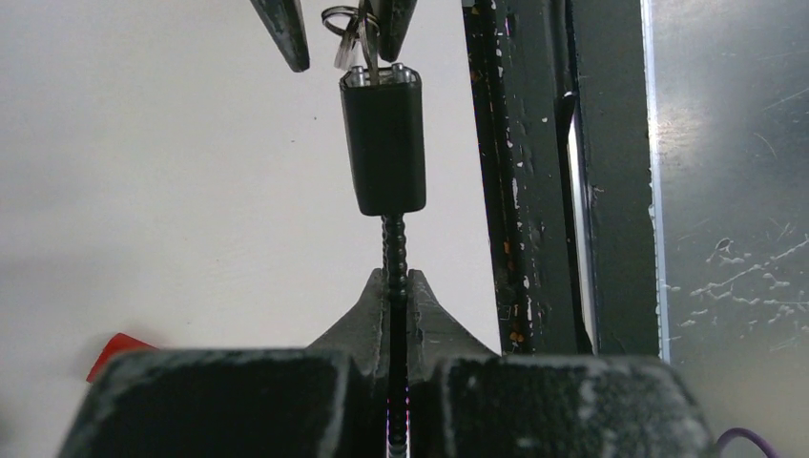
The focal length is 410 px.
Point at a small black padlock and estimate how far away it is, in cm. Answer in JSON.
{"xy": [380, 105], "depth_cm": 9.3}
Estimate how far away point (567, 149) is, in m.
0.322
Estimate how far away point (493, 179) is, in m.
0.321
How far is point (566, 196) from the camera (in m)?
0.329
